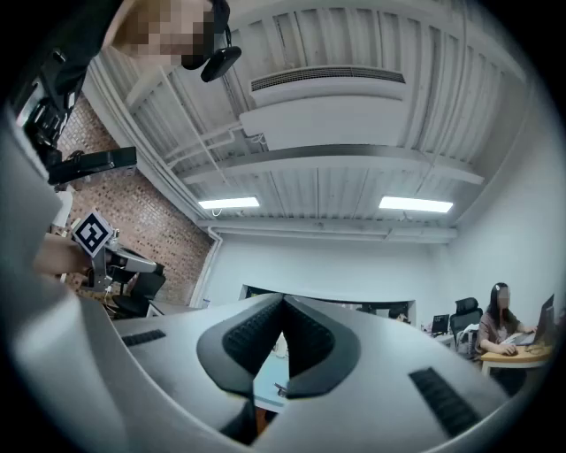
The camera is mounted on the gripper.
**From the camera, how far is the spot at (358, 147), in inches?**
Close to 50.3 inches.

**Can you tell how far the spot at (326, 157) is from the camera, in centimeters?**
129.2 centimeters, roughly.

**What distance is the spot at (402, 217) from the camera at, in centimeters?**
206.4 centimeters or so.

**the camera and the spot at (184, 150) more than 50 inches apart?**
yep

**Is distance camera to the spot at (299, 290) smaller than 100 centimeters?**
nope

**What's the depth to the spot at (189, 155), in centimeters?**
145.1 centimeters or so.

